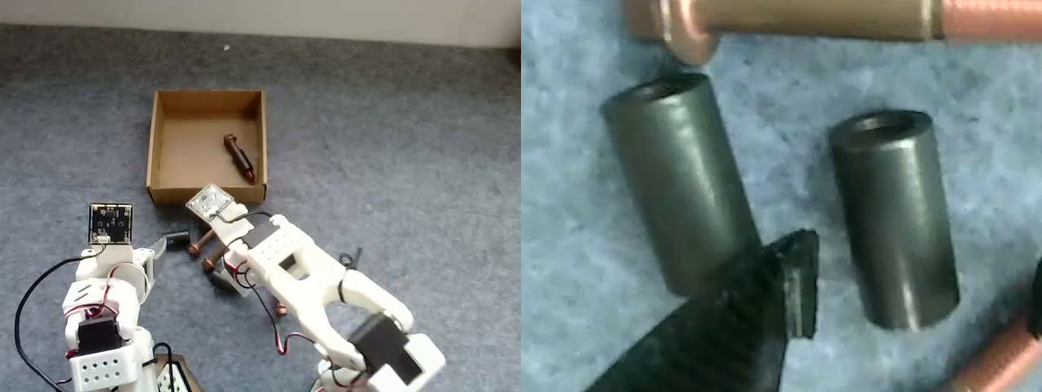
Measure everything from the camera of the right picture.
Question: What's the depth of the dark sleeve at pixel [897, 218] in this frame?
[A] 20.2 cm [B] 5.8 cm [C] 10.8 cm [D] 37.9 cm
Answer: [C]

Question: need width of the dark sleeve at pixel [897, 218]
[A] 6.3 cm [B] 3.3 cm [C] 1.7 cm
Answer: [C]

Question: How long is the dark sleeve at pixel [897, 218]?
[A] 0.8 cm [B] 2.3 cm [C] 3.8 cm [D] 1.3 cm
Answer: [C]

